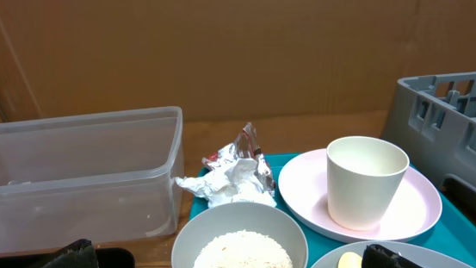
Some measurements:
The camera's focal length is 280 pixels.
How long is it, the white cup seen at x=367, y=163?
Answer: close to 101 mm
